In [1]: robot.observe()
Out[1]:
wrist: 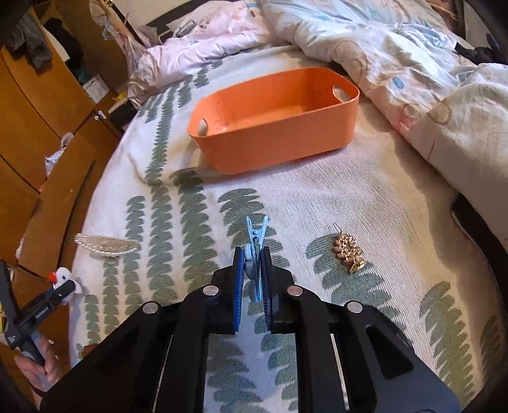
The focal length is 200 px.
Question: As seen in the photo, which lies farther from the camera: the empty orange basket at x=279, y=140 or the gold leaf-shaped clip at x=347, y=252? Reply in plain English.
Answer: The empty orange basket is farther.

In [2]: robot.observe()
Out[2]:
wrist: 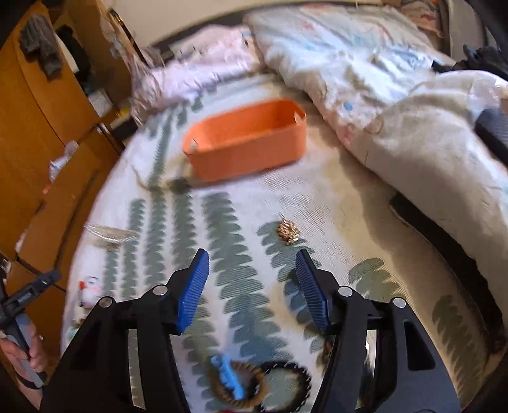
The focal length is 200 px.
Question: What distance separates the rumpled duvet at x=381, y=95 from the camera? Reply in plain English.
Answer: I'd estimate 0.238 meters.

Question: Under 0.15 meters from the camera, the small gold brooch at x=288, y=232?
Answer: no

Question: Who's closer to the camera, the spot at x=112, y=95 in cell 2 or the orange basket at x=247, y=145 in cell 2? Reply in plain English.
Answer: Closer: the orange basket at x=247, y=145 in cell 2

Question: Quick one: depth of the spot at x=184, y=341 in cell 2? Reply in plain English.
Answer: It's about 0.166 meters away.

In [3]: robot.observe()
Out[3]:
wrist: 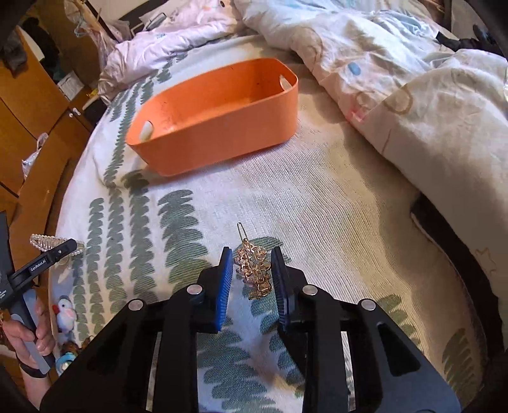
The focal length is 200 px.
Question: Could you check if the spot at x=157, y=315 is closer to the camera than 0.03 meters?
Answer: no

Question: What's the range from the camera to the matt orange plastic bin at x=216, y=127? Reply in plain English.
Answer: Approximately 0.164 meters.

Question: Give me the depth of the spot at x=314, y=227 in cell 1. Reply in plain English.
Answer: 0.172 meters or so.

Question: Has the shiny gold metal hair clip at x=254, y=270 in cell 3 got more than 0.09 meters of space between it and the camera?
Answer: yes

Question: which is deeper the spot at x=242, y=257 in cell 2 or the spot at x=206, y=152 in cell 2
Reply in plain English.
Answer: It's the spot at x=206, y=152 in cell 2.

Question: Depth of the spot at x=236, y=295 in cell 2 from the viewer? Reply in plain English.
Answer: Roughly 0.185 meters.

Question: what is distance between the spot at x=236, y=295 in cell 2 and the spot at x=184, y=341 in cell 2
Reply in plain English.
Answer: They're about 0.083 meters apart.

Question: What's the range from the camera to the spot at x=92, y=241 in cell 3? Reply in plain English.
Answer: Approximately 0.240 meters.

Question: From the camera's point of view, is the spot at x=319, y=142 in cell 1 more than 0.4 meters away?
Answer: no

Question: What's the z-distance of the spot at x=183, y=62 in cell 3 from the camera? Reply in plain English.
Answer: Its depth is about 0.474 meters.

